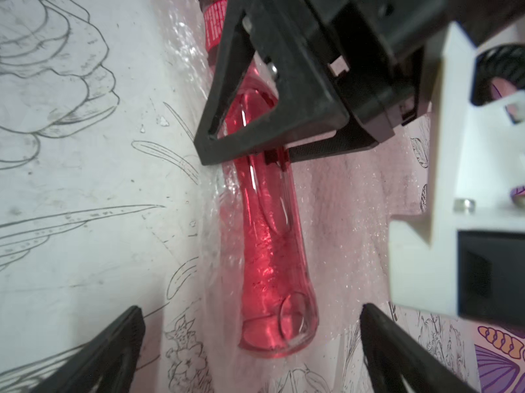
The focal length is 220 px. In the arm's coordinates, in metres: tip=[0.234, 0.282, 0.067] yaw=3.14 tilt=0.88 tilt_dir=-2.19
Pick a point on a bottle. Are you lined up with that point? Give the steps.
Bottle: at (292, 314)
Spot straight below the gripper: (201, 294)
Error right in the image ~ 0.031 m
Error up in the image ~ -0.005 m
Image right, in the arm's axes = (cos(yaw), sin(yaw)) = (cos(3.14), sin(3.14)) = (-1.000, 0.002)
Image up, in the arm's axes = (-sin(yaw), cos(yaw)) = (-0.002, -1.000)
Move = error right * image right + error up * image up = 0.031 * (-1.000, 0.002) + (-0.005) * (-0.002, -1.000) = (-0.031, 0.005) m
Goal = tip + move = (0.234, 0.282) + (-0.031, 0.005) = (0.203, 0.287) m
Distance to move = sqrt((-0.031)**2 + 0.005**2) = 0.031 m
Lined up (within 0.02 m)? 0.031 >= 0.02, so no
